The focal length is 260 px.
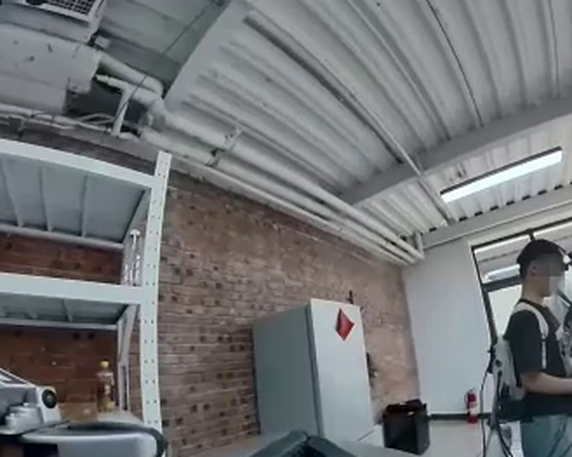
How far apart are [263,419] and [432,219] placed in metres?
3.322

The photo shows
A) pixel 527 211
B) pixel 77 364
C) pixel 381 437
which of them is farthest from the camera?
pixel 527 211

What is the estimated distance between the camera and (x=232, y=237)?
1917 millimetres

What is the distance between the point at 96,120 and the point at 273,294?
1.654m

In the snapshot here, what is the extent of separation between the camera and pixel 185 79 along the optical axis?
141.3cm

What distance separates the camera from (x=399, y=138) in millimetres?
2167

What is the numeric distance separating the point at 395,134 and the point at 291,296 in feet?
5.269

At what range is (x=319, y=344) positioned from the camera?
48.12 inches

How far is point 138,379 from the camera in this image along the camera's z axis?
43.24 inches

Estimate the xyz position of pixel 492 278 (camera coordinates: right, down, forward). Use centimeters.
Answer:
(297.7, 56.0, 309.4)

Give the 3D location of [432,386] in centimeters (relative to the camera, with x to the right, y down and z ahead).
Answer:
(210.3, 216.3, 291.3)

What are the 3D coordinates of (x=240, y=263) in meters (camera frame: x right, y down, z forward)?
(-0.325, 0.240, 1.870)

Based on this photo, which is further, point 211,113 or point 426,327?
point 426,327

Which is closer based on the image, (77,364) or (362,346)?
(77,364)

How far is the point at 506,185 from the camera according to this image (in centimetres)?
264.1

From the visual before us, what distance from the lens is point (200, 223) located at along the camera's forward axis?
1.790 metres

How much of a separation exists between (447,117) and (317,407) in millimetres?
2305

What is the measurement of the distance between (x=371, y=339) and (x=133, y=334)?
7.777ft

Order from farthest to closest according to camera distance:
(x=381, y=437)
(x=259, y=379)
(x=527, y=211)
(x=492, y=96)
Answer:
(x=527, y=211)
(x=381, y=437)
(x=492, y=96)
(x=259, y=379)

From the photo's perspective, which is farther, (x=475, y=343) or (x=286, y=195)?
(x=475, y=343)

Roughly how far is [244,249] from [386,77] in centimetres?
155.4

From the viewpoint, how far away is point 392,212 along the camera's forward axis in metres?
3.252

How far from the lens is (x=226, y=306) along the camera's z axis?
164.3cm
